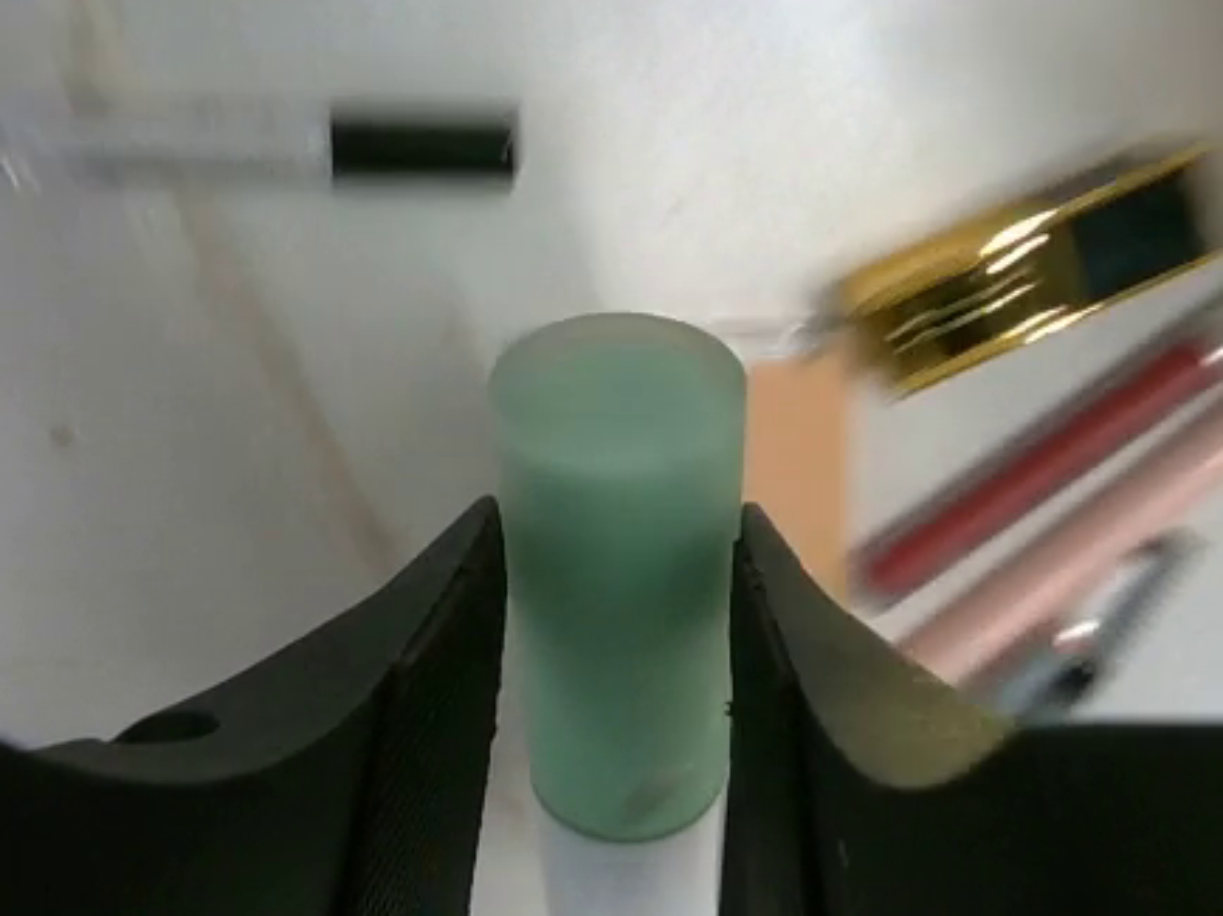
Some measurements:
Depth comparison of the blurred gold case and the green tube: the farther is the blurred gold case.
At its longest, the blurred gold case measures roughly 7.6 centimetres.
